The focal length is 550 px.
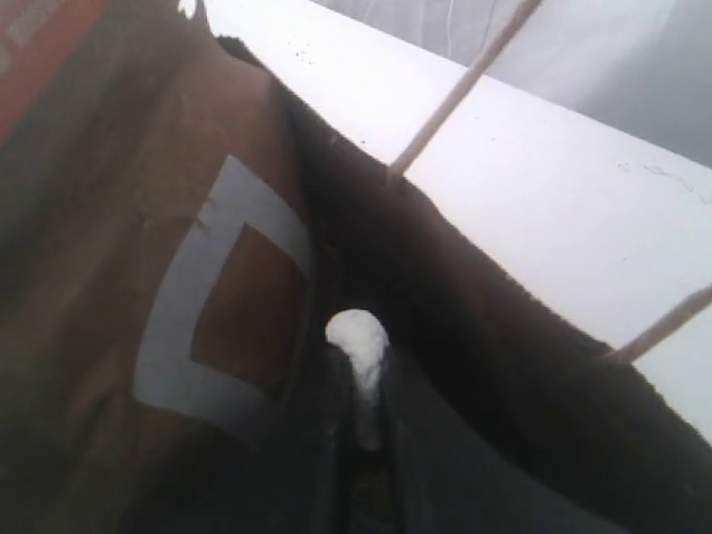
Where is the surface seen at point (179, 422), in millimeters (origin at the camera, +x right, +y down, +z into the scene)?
(-39, 34, 124)

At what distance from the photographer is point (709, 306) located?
422mm

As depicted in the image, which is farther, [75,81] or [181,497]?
[181,497]

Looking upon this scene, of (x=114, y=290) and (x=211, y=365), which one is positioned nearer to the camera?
(x=114, y=290)

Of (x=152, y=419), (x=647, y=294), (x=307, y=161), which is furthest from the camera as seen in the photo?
(x=647, y=294)

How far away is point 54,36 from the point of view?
93 millimetres

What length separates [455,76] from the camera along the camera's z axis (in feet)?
1.786

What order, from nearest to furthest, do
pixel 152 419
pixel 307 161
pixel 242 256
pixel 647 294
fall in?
pixel 152 419
pixel 242 256
pixel 307 161
pixel 647 294

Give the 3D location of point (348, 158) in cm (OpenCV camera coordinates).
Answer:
(-0.2, -3.0, 15.2)

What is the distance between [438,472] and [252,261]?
9.2 cm

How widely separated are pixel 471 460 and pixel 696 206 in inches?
18.95

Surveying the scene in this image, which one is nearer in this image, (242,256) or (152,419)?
(152,419)

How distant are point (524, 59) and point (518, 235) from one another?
25.9 cm

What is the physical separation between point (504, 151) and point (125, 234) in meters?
0.435

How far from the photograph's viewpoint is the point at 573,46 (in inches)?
21.85

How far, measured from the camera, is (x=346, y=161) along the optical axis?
0.508ft

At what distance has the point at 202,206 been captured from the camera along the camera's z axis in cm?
13.7

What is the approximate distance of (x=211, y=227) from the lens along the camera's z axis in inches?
5.47

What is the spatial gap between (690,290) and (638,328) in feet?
0.185

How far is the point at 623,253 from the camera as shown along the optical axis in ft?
1.463

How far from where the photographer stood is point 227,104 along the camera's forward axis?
0.144m

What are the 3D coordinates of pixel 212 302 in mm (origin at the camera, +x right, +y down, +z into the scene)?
(-36, 9, 138)

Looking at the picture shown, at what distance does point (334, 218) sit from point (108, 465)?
0.108 m
